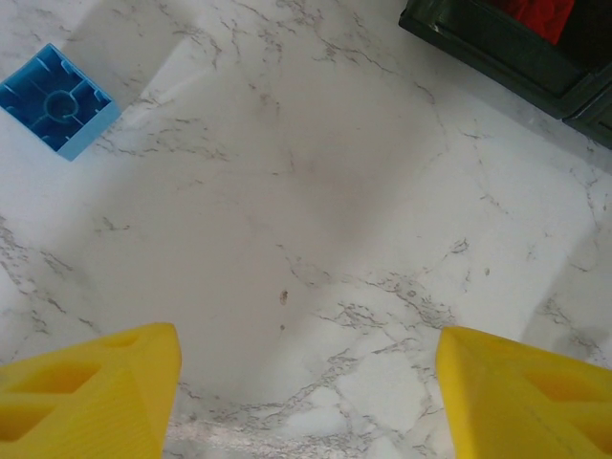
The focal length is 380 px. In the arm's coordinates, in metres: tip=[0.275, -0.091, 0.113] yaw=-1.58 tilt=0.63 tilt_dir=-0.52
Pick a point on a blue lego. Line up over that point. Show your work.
Blue lego: at (52, 98)
Where the gripper would land: (241, 288)
Offset right in the picture ≈ -0.083 m
Offset up in the picture ≈ 0.084 m
Picture right, in the arm's axes = (cos(yaw), sin(yaw)) = (cos(-1.58), sin(-1.58)) = (-0.009, -1.000)
Picture up, in the arm's axes = (-sin(yaw), cos(yaw)) = (1.000, -0.009)
Move = offset right * picture right + offset up * picture up = -0.083 * (-0.009, -1.000) + 0.084 * (1.000, -0.009) = (0.085, 0.082) m
New position = tip + move = (0.275, -0.091) + (0.085, 0.082) = (0.360, -0.009) m
Length of the move = sqrt(0.085^2 + 0.082^2) = 0.118 m
Lined up already (within 0.02 m)? 0.118 >= 0.02, so no
